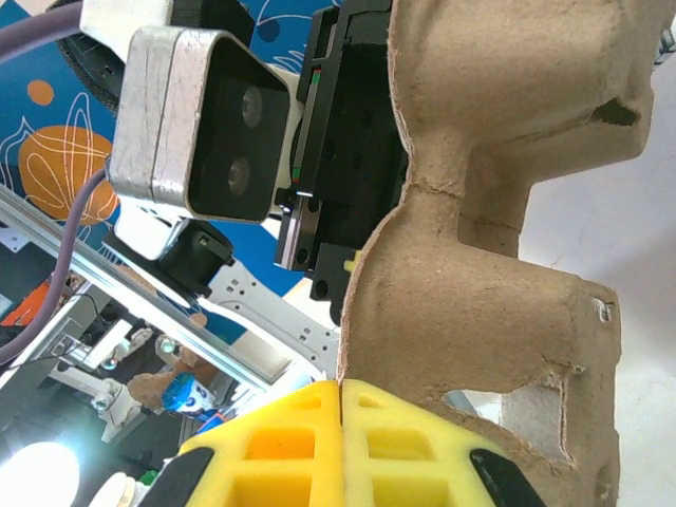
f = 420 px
If I'm looking through this camera, how far away is the surface at <340, 387>?
8.6 cm.
Find out if the surface at <270, 338> is farther than 90 cm from the camera
Write 1 for yes and 0 for no.
0
So which is further, the surface at <282, 240> or the surface at <42, 228>?
The surface at <42, 228>.
whether the surface at <416, 53> is farther from the viewer than the surface at <397, 135>
Write 1 for yes and 0 for no.
0
how far away is the surface at <268, 267> from the camera in this shot
78.7 cm.
Next, the distance between the surface at <42, 228> and the surface at <268, 267>.
38.6 cm.
How far are the surface at <397, 135> and the surface at <282, 240> from each other?
6.2 cm.
